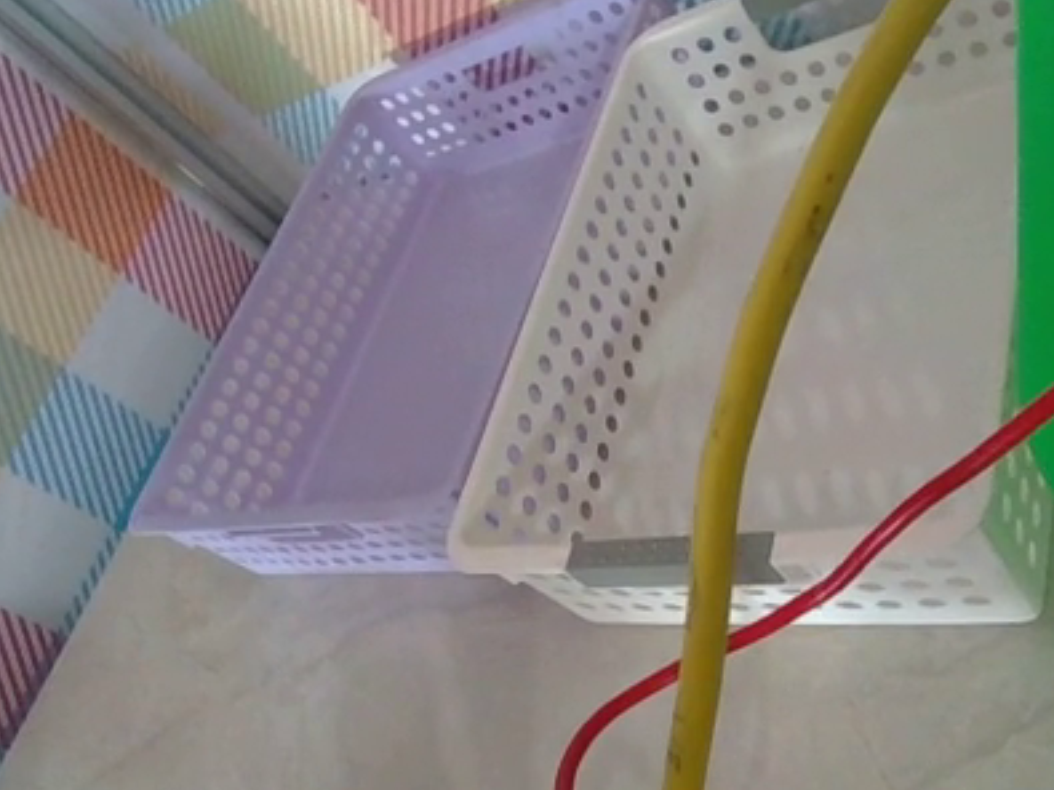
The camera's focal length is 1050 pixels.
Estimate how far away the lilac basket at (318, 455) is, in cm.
61.2
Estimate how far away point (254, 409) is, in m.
0.62
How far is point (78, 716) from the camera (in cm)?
65.7
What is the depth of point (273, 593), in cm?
60.3
